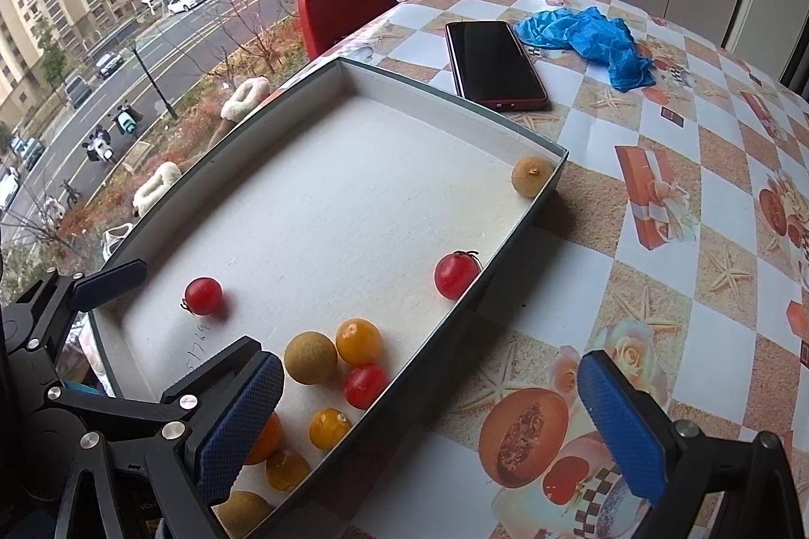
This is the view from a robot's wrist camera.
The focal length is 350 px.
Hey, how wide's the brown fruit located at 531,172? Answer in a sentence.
The estimated width of the brown fruit located at 531,172 is 2 centimeters.
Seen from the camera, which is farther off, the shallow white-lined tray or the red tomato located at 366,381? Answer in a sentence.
From the camera's viewpoint, the farther of the shallow white-lined tray and the red tomato located at 366,381 is the shallow white-lined tray.
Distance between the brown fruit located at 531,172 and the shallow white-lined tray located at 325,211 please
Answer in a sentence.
The straight-line distance between the brown fruit located at 531,172 and the shallow white-lined tray located at 325,211 is 13 centimeters.
